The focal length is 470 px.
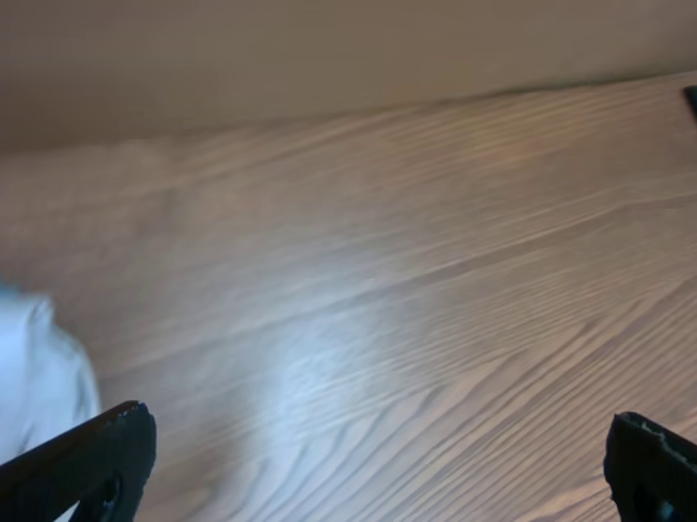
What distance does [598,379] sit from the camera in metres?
0.43

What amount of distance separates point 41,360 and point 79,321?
0.170 feet

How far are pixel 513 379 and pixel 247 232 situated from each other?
25.6 centimetres

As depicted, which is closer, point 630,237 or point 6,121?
point 6,121

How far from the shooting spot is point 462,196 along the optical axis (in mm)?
443

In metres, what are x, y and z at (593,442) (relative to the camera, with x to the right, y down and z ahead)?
(0.219, 0.164, 0.405)

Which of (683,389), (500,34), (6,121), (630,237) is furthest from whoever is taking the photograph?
(630,237)

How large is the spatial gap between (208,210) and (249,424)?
0.525 feet

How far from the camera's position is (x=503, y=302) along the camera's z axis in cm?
42.1

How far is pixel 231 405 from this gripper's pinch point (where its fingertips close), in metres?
0.26

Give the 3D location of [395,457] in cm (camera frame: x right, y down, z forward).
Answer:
(3.6, 14.8, 35.2)

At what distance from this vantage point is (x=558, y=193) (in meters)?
0.48

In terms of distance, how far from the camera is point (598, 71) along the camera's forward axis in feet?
1.72

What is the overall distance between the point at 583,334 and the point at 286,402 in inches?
11.32

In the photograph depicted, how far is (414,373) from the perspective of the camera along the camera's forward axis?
37.7 centimetres

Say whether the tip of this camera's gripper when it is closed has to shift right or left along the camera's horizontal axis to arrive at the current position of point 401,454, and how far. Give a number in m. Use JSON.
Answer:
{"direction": "right", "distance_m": 0.034}

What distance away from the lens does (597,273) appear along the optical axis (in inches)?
18.33

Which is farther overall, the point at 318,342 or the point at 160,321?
the point at 318,342

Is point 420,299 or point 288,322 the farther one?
point 420,299

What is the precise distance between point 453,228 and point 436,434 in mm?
180

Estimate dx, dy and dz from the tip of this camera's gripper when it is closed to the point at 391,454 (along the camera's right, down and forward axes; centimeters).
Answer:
(2.6, 11.2, 25.7)

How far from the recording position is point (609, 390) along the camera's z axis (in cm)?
42.7

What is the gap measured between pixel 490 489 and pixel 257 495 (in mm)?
181

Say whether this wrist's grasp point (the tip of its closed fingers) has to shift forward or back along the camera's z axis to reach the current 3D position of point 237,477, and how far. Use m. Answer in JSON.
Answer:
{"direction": "forward", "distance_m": 0.224}

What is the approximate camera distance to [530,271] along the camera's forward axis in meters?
0.44

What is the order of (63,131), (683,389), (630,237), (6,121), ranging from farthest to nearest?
(630,237)
(683,389)
(63,131)
(6,121)

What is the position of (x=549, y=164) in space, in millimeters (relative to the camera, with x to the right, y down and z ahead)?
(216, -104, 490)
